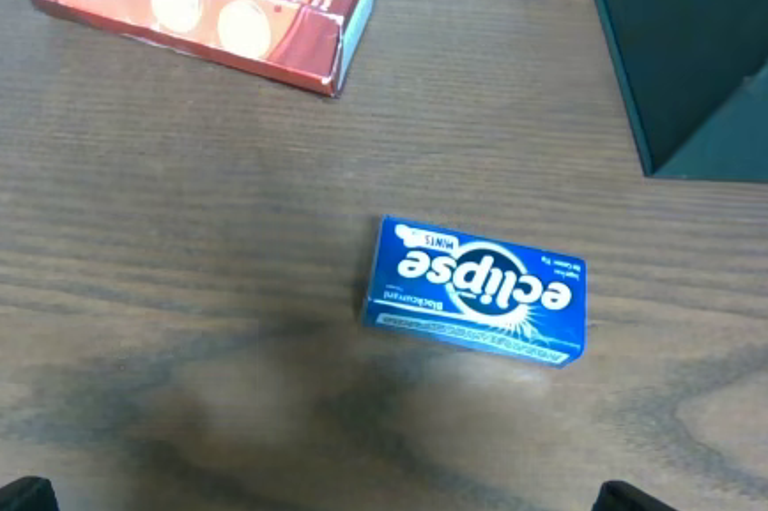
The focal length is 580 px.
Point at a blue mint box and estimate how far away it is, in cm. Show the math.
Position in the image: (469, 290)
Opposite edges: (372, 269), (585, 316)
Apparent size = √((585 − 372)² + (316 − 269)²) = 218 px
Actual size ≈ 7.5 cm
Distance = focal length × actual size ÷ apparent size = 580 × 7.5 ÷ 218 = 20.0 cm
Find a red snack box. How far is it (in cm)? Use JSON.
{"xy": [282, 32], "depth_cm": 22.7}
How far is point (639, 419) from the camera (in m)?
0.208
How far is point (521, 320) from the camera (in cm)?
19.6
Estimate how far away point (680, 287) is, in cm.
23.2
